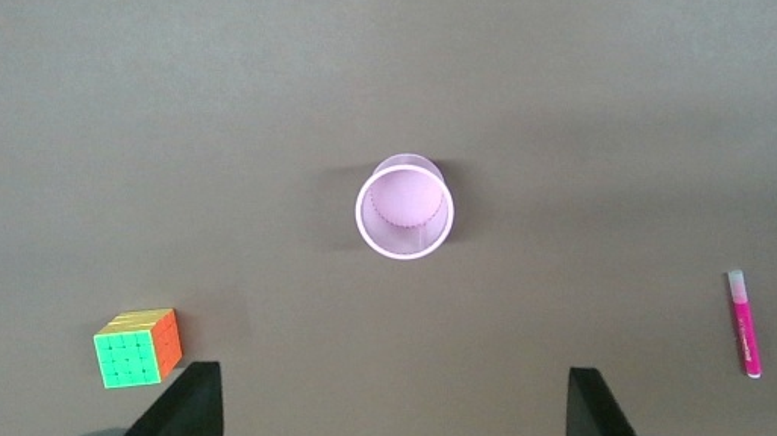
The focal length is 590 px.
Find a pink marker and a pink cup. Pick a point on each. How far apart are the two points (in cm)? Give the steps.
Pink marker: pixel (738, 288), depth ~ 65.9 cm
Pink cup: pixel (405, 205), depth ~ 62.3 cm
Gap across the image ~ 38.6 cm
Depth gap = 65.9 - 62.3 = 3.6 cm
Total distance = sqrt(gap across the image**2 + depth gap**2) = sqrt(38.6**2 + 3.6**2) = 38.8 cm
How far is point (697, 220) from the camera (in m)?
0.647
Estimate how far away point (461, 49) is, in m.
0.611
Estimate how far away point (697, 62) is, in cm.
61.7
